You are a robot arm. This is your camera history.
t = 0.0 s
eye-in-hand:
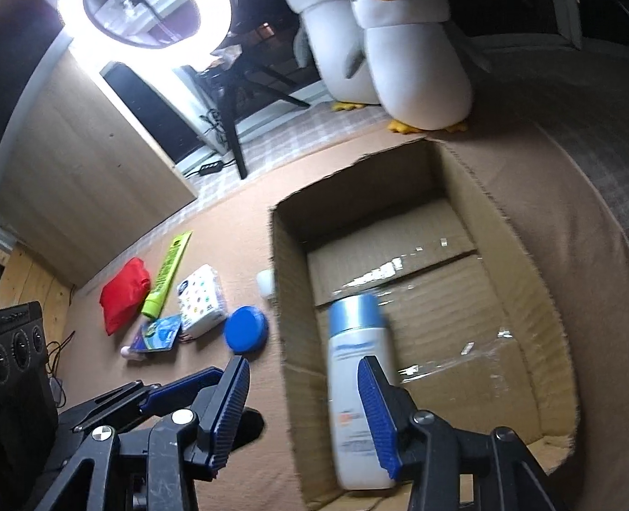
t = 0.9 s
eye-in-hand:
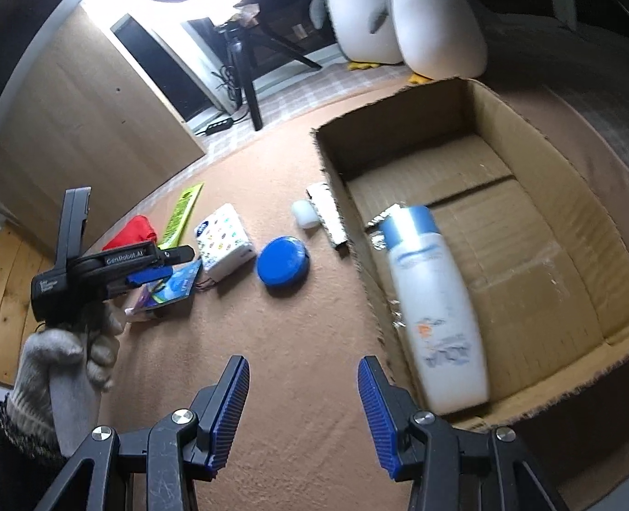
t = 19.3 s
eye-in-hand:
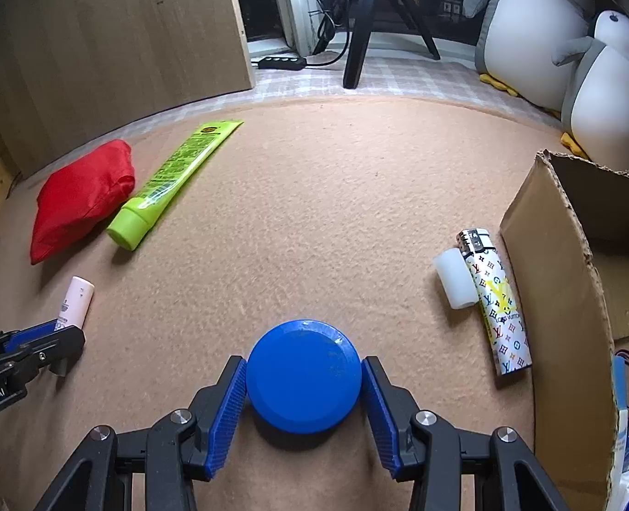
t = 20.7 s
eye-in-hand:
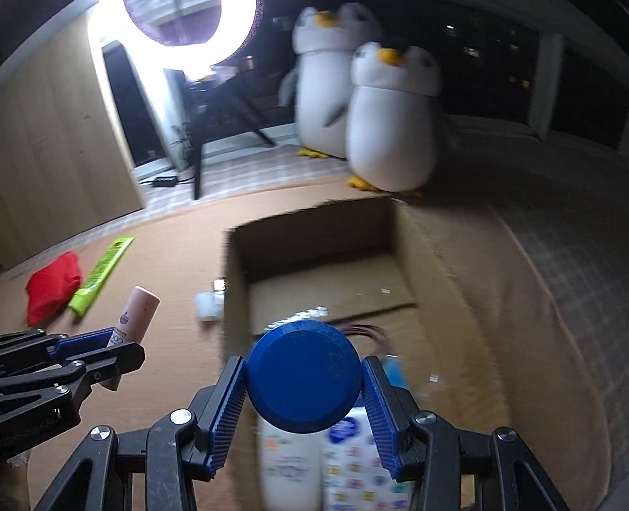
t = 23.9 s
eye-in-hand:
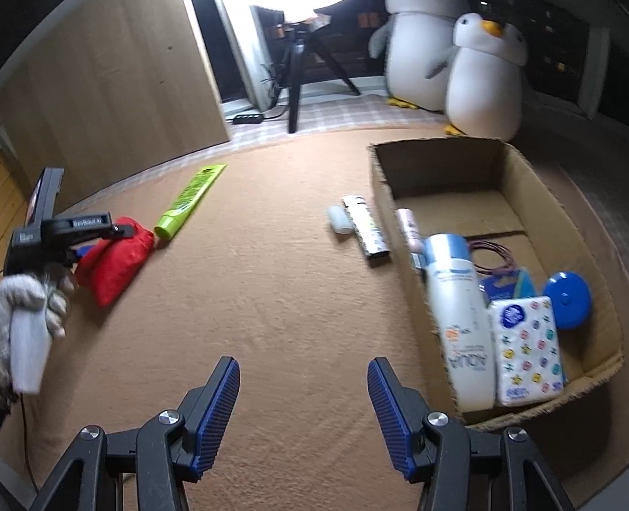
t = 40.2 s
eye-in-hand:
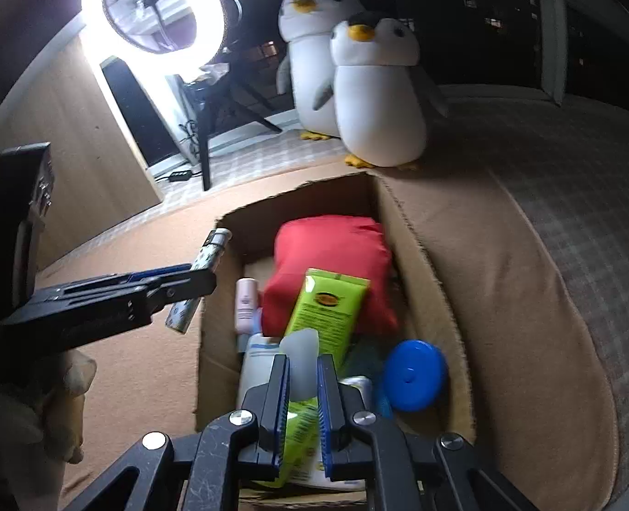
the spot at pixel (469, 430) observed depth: 0.12 meters
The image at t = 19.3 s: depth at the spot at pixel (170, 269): 0.17 meters
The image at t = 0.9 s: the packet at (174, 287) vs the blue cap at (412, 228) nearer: the blue cap
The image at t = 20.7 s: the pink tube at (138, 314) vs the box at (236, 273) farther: the box
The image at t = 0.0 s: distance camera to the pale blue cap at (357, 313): 0.21 meters
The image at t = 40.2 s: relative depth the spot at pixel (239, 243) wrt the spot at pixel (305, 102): -0.11 meters
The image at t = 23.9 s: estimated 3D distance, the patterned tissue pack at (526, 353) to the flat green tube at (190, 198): 0.40 meters
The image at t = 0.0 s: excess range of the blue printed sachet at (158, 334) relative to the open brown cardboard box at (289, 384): 0.16 meters
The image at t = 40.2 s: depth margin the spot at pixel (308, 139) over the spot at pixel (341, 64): 0.21 meters
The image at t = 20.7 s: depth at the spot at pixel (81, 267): 0.37 meters
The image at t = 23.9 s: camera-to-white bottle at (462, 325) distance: 0.18 meters
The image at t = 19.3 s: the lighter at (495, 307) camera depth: 0.12 meters
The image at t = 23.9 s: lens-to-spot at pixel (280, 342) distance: 0.23 meters
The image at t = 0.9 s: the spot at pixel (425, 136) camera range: 0.26 meters
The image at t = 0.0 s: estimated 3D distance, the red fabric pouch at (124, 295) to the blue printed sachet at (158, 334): 0.13 meters
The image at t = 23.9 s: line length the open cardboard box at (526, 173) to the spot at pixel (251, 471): 0.38 meters
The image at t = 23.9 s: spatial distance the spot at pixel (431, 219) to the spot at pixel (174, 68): 0.46 meters
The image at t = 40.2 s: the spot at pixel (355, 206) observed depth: 0.30 meters
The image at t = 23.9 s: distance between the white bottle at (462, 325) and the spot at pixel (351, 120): 0.39 meters
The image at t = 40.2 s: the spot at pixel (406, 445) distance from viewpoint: 0.06 meters
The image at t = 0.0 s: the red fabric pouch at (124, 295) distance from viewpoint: 0.39 meters
